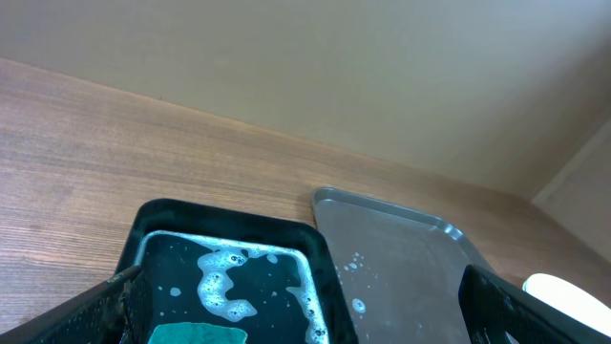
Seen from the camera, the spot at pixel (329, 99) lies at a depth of 0.629m.
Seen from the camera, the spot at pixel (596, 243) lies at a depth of 0.784m.
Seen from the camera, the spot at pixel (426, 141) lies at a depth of 0.740m.
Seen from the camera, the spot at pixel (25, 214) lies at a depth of 0.271m.
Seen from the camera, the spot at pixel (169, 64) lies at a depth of 0.529m.
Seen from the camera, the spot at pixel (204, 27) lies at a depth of 0.509m.
